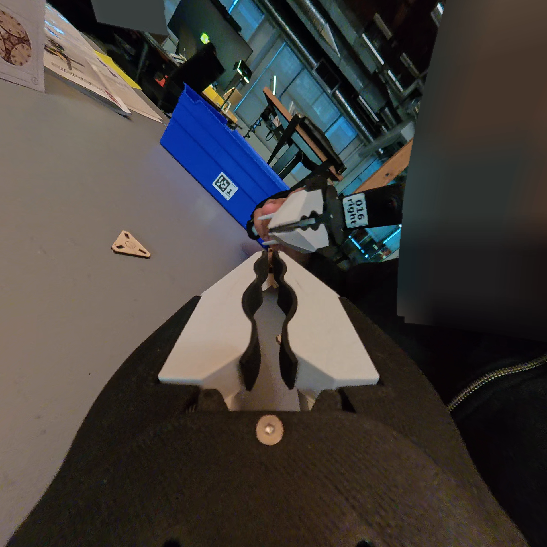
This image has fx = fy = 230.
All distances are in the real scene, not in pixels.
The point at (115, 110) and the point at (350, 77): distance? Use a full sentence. The distance from the point at (115, 110) to the point at (350, 77) is 544.6 centimetres.
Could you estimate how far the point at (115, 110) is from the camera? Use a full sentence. The distance between the lens and the point at (115, 110) is 35.4 centimetres.
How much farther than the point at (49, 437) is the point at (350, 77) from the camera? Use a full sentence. The depth gap between the point at (49, 437) and the farther point at (350, 77) is 417.8 centimetres.
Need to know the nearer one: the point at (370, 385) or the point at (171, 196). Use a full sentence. Between the point at (370, 385) and the point at (171, 196), the one that comes first in depth is the point at (370, 385).
